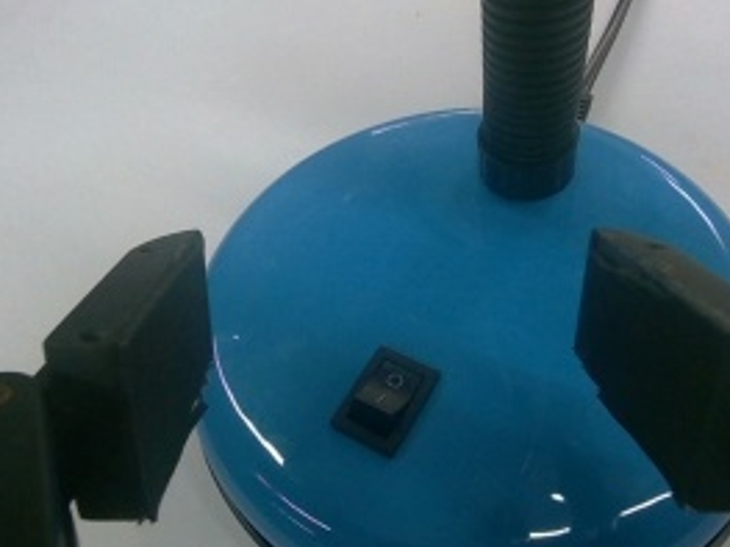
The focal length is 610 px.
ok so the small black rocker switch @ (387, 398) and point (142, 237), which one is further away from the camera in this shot Point (142, 237) is more distant.
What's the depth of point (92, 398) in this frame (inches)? 2.7in or so.
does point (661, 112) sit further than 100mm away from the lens Yes.
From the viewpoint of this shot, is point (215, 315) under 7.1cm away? No.
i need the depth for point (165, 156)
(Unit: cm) Point (165, 156) sits about 22.8cm away.
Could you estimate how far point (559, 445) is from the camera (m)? About 0.117m from the camera.
